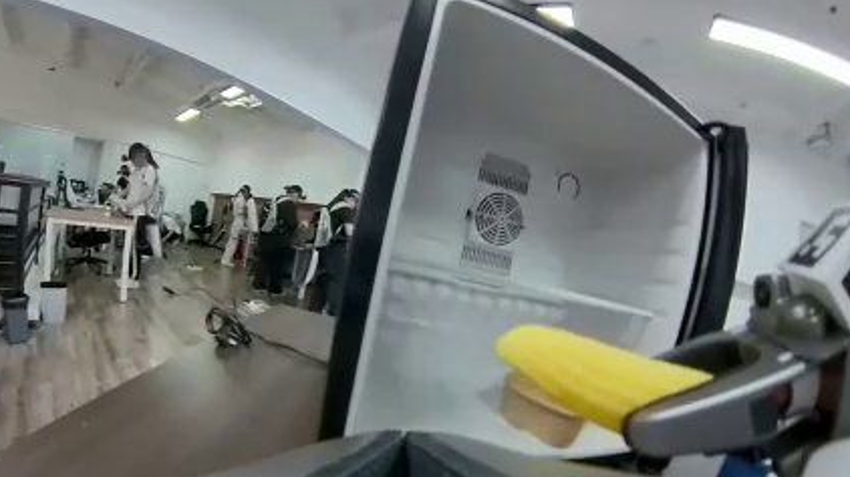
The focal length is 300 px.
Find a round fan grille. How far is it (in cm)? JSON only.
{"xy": [500, 220], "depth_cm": 45.7}
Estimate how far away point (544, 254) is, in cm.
48.2
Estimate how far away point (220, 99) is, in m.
3.491
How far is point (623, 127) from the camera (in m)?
0.321
